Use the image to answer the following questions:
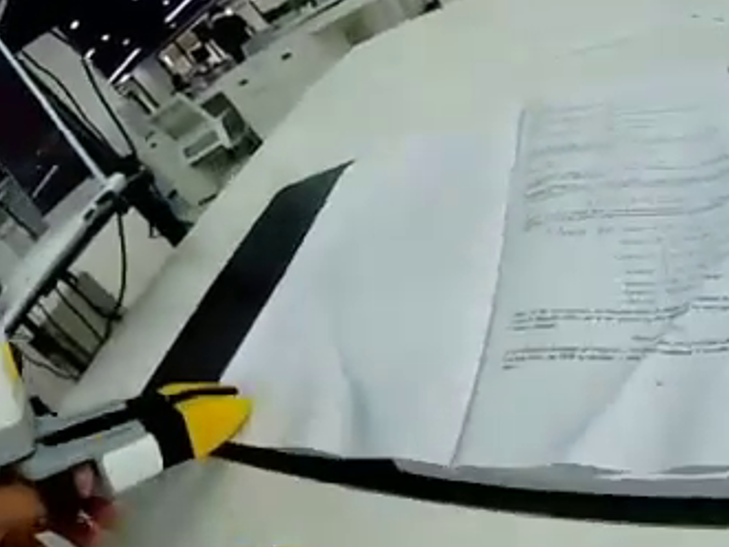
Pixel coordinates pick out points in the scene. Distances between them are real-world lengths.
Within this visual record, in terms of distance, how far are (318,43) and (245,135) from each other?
963 millimetres

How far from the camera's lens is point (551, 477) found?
0.459 ft

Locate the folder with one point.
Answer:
(675, 285)

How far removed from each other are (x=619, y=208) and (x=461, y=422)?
135 millimetres

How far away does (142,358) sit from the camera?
1.336 feet

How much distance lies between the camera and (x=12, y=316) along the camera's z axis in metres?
0.39

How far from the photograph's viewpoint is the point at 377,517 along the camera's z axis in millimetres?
170

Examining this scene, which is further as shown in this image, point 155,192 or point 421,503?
point 155,192

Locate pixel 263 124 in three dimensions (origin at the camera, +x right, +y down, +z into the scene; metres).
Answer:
(-0.599, -0.963, 2.828)

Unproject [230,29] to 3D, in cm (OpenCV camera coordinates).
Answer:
(-121.4, -258.5, 424.6)

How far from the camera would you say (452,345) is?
0.679 feet

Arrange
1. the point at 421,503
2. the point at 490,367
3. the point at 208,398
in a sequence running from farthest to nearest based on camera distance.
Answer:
1. the point at 208,398
2. the point at 490,367
3. the point at 421,503

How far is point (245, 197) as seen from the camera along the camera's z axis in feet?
1.93

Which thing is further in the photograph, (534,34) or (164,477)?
(534,34)

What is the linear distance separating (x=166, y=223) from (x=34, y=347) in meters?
1.29

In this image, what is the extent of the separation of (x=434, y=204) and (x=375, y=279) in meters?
0.07

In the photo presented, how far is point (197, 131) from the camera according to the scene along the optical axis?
3044mm

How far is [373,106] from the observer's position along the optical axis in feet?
1.93
